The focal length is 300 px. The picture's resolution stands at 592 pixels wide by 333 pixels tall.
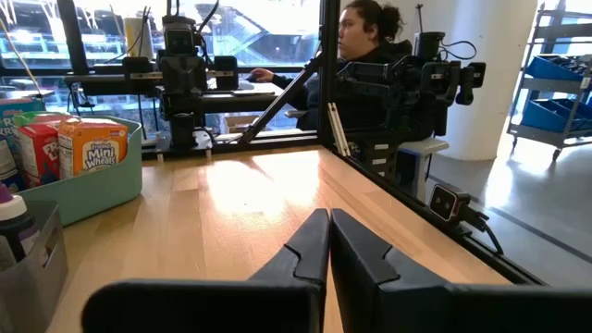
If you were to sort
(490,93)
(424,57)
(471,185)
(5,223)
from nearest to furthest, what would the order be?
1. (5,223)
2. (424,57)
3. (471,185)
4. (490,93)

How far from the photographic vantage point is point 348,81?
85.5 cm

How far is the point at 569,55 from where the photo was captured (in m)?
3.12

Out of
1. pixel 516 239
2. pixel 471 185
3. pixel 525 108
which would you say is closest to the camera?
pixel 516 239

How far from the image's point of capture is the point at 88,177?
1.390 feet

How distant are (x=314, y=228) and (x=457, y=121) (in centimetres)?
378.6

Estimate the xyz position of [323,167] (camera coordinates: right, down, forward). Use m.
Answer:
(0.054, -0.004, 0.663)

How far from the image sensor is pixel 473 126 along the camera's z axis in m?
3.31

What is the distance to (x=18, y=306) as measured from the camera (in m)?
0.24

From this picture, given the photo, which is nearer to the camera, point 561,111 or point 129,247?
point 129,247

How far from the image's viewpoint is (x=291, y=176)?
0.61 metres

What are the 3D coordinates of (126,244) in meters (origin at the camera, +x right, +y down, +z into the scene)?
(-0.225, 0.098, 0.387)

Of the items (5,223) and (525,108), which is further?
(525,108)

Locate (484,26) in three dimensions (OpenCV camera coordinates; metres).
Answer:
(1.839, -1.420, 2.935)

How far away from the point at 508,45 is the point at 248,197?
137.81 inches

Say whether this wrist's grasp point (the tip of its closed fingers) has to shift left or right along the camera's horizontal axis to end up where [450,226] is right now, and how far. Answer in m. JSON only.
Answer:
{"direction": "right", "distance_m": 0.210}

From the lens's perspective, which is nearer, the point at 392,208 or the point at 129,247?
the point at 129,247

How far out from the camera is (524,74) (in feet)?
11.07

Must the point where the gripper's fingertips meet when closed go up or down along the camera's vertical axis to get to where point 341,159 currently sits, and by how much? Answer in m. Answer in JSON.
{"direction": "up", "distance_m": 0.043}

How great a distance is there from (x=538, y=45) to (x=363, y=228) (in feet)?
14.12

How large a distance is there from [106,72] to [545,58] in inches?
159.61

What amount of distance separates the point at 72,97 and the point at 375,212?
115.3cm

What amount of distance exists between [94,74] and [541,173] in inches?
148.85

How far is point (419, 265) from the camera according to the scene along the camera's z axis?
6.5cm

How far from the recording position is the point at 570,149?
3.79 m

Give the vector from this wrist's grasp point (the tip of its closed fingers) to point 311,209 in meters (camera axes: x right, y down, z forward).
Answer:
(0.010, 0.046, 0.377)

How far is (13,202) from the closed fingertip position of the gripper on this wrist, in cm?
33.5
